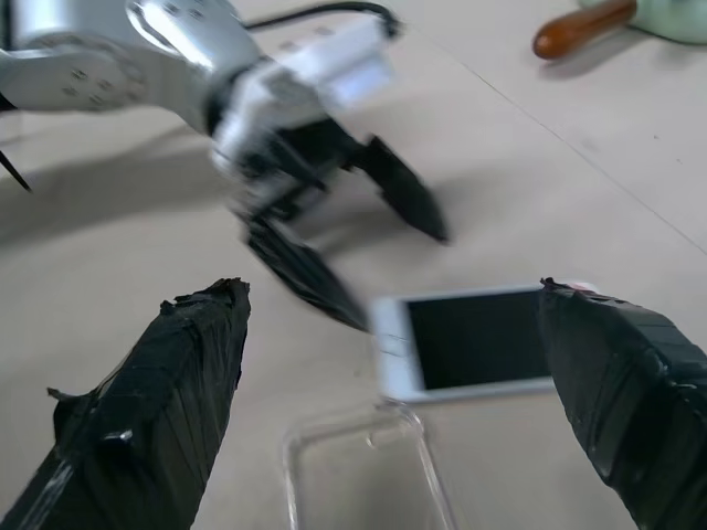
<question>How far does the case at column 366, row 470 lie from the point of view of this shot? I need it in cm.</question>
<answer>about 17.7 cm</answer>
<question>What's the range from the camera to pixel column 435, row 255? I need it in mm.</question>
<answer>about 226 mm</answer>
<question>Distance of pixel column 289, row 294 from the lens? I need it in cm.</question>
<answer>about 22.6 cm</answer>
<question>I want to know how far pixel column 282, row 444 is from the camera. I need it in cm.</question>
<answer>about 18.2 cm</answer>
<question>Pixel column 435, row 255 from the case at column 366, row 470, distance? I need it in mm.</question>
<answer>about 108 mm</answer>
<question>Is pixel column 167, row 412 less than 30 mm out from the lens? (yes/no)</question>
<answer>no</answer>
